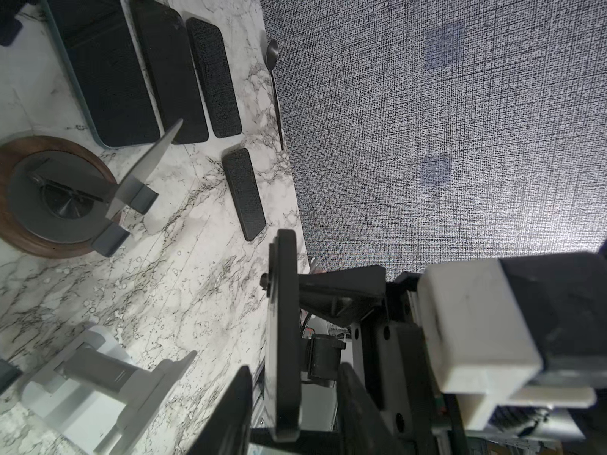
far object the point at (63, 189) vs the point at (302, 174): the point at (302, 174)
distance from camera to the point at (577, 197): 55 centimeters
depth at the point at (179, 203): 32 centimeters
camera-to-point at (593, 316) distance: 6 centimeters
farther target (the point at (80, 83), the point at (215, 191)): the point at (215, 191)
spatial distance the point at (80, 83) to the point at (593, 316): 34 centimeters
